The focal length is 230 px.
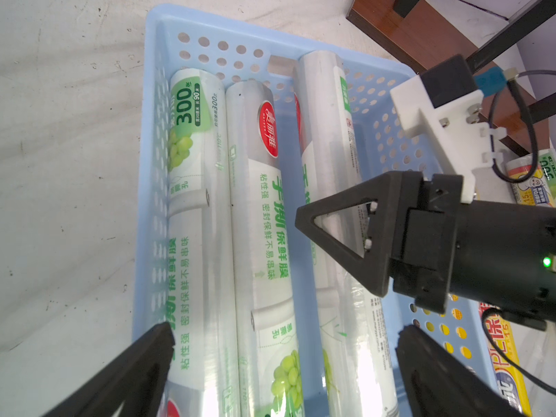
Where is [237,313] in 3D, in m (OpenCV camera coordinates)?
(-0.031, 0.075, 0.182)

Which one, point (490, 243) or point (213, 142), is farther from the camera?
point (213, 142)

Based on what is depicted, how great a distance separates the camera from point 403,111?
165 mm

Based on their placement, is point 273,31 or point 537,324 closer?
point 537,324

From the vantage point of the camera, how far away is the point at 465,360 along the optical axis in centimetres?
19.6

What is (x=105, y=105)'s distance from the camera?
0.224 meters

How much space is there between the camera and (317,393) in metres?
0.219

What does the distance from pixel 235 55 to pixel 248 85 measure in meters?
0.026

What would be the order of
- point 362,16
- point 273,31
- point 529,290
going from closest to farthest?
point 529,290, point 273,31, point 362,16

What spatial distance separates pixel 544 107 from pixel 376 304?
532 mm

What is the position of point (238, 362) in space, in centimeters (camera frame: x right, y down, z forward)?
(-2.8, 10.5, 17.3)

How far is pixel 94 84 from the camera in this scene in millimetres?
225

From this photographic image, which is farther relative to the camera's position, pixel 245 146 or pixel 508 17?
pixel 508 17

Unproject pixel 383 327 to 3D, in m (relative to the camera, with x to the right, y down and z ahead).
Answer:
(0.078, 0.082, 0.169)

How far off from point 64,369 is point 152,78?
0.657ft

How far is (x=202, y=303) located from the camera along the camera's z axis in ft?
0.533

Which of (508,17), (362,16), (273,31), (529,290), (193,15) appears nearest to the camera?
(529,290)

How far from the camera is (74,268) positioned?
190mm

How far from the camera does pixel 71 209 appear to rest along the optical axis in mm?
197

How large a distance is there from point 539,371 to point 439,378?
0.437 meters

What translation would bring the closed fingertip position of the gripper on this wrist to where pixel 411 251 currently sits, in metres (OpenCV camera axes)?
(0.068, -0.027, 0.028)

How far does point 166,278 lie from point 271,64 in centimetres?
19.2

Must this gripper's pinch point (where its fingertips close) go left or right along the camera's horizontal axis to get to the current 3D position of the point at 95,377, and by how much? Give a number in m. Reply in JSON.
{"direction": "left", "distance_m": 0.056}

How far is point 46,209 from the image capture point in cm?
19.3

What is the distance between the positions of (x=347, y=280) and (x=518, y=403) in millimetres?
257

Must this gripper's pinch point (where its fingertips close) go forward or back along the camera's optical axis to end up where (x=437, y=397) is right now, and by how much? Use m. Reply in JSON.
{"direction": "back", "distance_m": 0.022}

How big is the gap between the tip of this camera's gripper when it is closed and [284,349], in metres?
0.091
